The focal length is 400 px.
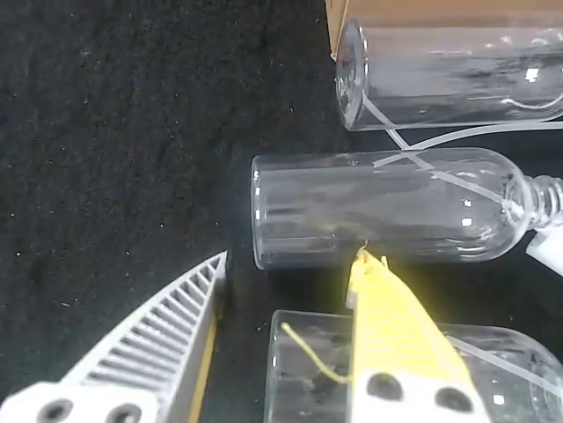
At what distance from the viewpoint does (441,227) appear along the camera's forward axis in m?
0.14

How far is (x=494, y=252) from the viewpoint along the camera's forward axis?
0.15m

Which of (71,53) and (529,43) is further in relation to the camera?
(71,53)

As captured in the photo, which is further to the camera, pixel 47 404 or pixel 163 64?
pixel 163 64

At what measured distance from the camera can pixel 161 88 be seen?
19.9 cm

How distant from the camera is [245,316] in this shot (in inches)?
6.48

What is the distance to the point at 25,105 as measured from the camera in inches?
7.94

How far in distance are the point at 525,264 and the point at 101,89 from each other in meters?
0.21

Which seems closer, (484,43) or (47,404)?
(47,404)

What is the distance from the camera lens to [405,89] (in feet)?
0.49

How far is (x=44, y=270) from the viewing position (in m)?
0.18

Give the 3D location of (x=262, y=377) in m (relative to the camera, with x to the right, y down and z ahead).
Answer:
(-0.003, 0.067, 0.158)

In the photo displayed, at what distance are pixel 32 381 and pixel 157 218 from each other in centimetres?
8.2

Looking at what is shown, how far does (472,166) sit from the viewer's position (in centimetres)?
14.5

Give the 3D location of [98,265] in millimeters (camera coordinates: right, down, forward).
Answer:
(-75, 26, 175)

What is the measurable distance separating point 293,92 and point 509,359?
0.14 metres

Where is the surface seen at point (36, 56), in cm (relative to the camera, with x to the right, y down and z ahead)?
(-12.3, -7.8, 21.0)

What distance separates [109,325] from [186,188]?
0.07m

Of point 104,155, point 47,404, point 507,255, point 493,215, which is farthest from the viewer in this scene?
point 104,155

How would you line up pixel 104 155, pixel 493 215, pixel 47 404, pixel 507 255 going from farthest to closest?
pixel 104 155 → pixel 507 255 → pixel 493 215 → pixel 47 404

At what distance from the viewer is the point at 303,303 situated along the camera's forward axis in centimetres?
16.5

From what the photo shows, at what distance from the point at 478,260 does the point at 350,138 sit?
0.242 ft
